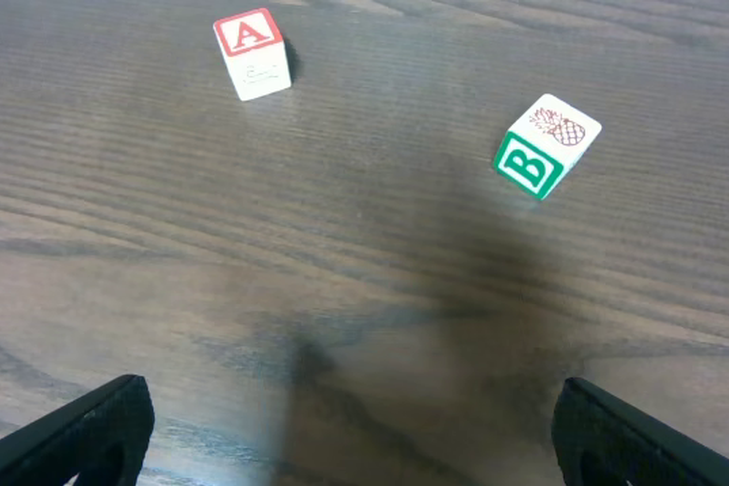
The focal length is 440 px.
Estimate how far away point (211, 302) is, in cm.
19.5
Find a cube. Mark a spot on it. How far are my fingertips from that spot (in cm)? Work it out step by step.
Where the fingertips would meet: pixel (343, 401), depth ~ 9.5 cm
Cube: pixel (554, 131), depth ~ 19.2 cm
Ahead = object depth - fingertip depth = 19.2 - 9.5 = 9.7 cm
Right of the fingertips ~ 9.1 cm
Down from the fingertips ~ -8.4 cm
Distance = sqrt(ahead**2 + right**2 + down**2) = sqrt(9.7**2 + 9.1**2 + (-8.4)**2) = 15.7 cm
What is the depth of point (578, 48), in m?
0.257
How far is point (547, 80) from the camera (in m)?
0.246
